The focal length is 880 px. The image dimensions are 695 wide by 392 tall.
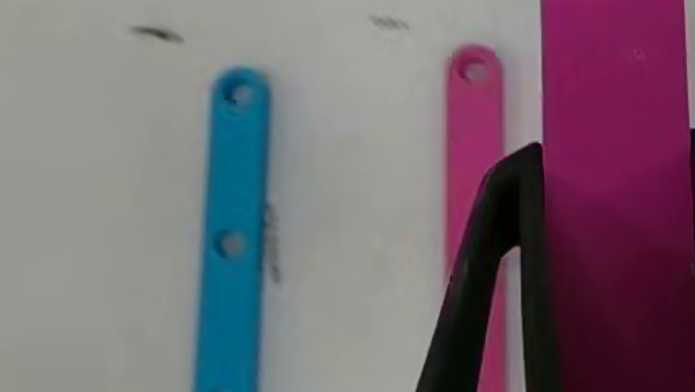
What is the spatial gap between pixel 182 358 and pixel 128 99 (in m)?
0.09

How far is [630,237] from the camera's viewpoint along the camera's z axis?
11.6cm

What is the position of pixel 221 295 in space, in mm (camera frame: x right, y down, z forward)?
(-37, 31, 286)

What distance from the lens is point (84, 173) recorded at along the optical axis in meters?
0.32

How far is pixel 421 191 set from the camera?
0.928 ft

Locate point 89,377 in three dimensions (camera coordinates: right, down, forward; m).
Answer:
(-0.078, 0.057, 0.299)

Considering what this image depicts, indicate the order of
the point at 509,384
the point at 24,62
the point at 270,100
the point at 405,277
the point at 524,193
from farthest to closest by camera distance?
1. the point at 24,62
2. the point at 270,100
3. the point at 405,277
4. the point at 509,384
5. the point at 524,193

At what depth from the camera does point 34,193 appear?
1.062 feet

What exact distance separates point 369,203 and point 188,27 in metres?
0.09

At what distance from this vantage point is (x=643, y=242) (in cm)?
11.5

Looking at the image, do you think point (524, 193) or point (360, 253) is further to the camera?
point (360, 253)

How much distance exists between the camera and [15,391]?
0.30m

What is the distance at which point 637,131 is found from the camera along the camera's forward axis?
117 mm

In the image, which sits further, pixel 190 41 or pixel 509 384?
pixel 190 41

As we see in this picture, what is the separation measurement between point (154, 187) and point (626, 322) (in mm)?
221

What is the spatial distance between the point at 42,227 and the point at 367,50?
4.82 inches

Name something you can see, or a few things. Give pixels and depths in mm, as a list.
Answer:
- pink bar (614, 115): 119 mm

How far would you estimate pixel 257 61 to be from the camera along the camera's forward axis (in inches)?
12.33
